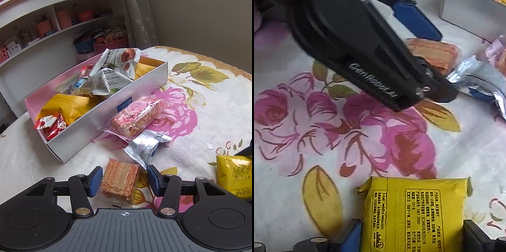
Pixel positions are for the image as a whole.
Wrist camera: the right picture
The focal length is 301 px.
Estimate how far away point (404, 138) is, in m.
0.207
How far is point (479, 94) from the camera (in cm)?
22.0
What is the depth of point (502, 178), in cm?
19.2
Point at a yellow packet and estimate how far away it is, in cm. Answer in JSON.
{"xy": [413, 241], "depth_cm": 12.7}
